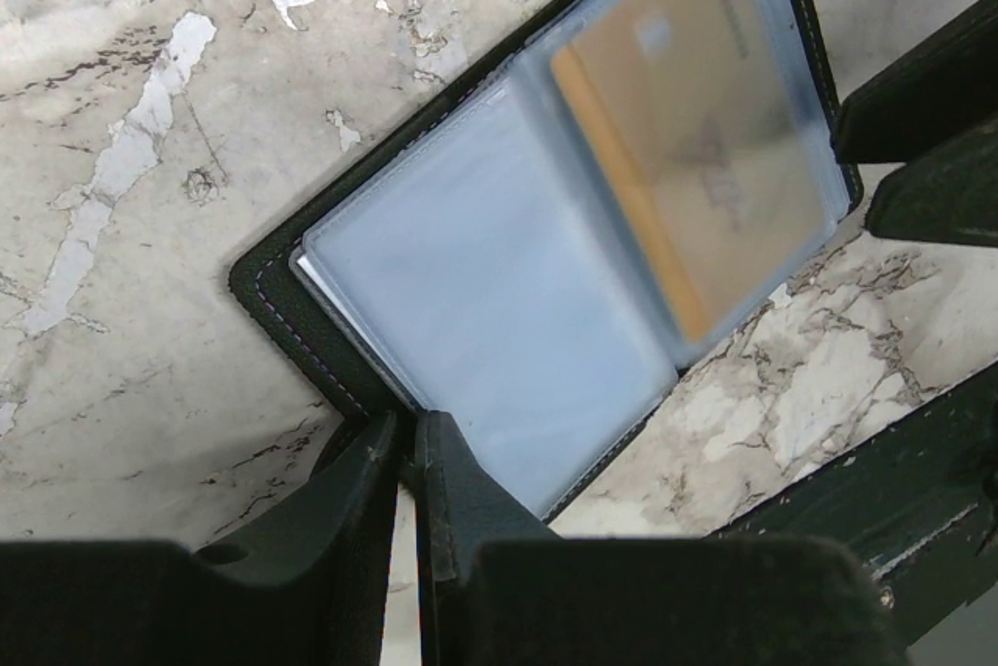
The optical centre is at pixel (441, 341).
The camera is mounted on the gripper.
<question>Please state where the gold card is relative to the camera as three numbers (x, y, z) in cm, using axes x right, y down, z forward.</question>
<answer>5.2, -6.1, 15.5</answer>
